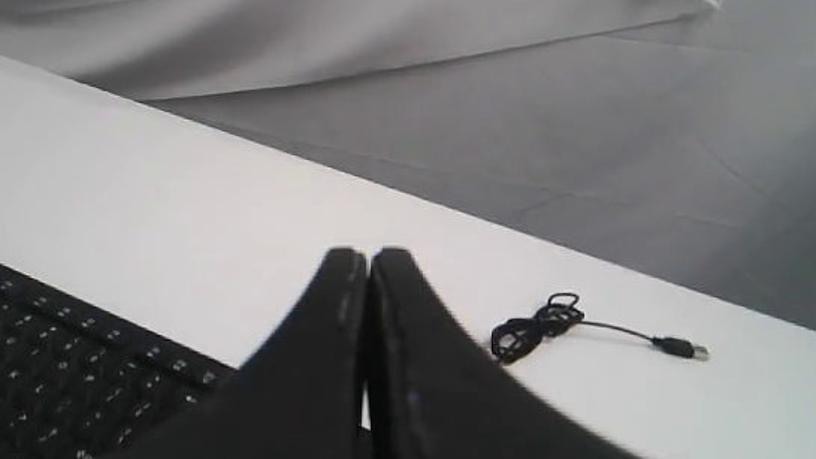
> Does reaching the keyboard located at (15, 383) mean moving the hand left or right? Reply in plain English.
From what I can see, left.
> In the wrist image, what vertical offset does the keyboard located at (15, 383) have from the end effector's pointing axis? Reply in plain English.
A correction of 0.184 metres down.
> if the hand moves 0.1 metres straight ahead, does it still fall short of the keyboard located at (15, 383)
(Y/N)
Y.
